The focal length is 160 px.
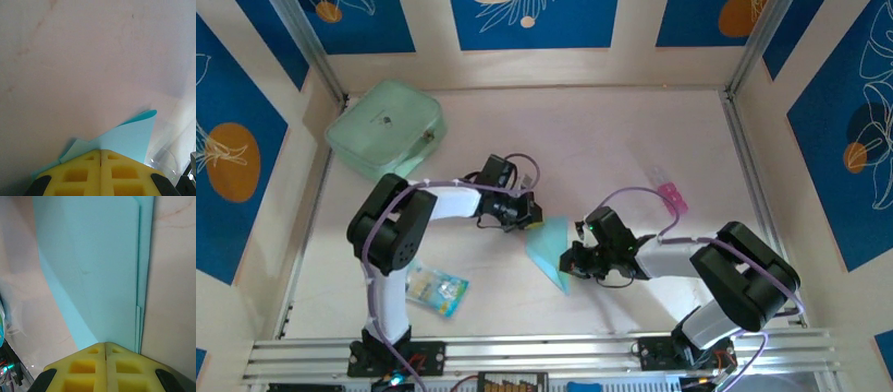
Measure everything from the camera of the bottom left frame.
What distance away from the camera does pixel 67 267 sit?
10.4 cm

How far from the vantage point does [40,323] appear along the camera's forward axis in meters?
0.170

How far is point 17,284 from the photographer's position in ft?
0.637

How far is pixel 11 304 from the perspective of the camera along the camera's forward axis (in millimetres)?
240

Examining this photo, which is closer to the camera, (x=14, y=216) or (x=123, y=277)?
(x=123, y=277)

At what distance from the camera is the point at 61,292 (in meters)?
0.118

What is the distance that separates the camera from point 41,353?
196mm

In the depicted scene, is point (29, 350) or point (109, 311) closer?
point (109, 311)

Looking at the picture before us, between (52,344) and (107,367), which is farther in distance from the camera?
(52,344)

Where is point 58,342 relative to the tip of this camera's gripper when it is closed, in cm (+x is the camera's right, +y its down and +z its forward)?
(-4.1, 1.1, 5.4)

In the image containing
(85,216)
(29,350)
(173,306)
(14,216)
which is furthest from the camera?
(29,350)

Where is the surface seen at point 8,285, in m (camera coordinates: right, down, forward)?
(-0.124, -0.012, 0.226)

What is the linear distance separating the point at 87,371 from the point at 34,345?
15.8 cm

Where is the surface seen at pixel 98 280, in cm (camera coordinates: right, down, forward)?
(0.0, -0.7, 8.5)

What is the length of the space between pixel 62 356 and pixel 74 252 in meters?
0.099

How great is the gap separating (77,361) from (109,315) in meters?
0.028

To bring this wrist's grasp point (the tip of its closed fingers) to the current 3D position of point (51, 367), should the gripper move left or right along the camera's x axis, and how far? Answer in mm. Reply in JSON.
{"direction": "left", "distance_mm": 24}

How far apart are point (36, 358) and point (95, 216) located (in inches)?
8.11

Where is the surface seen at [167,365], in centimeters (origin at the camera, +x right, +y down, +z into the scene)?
(2.9, 3.0, 6.6)

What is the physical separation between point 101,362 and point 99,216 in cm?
6.5

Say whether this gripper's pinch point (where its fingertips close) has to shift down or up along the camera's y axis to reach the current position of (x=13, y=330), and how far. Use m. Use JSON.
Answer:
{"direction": "down", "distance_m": 0.029}

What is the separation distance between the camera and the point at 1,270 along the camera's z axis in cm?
23.4

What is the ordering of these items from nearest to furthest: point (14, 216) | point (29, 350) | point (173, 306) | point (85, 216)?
point (173, 306), point (85, 216), point (14, 216), point (29, 350)

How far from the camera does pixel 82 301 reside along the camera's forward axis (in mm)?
101

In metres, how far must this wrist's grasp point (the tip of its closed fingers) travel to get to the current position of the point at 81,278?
0.045

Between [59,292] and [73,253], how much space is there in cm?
3.6

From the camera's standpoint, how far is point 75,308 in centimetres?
10.9
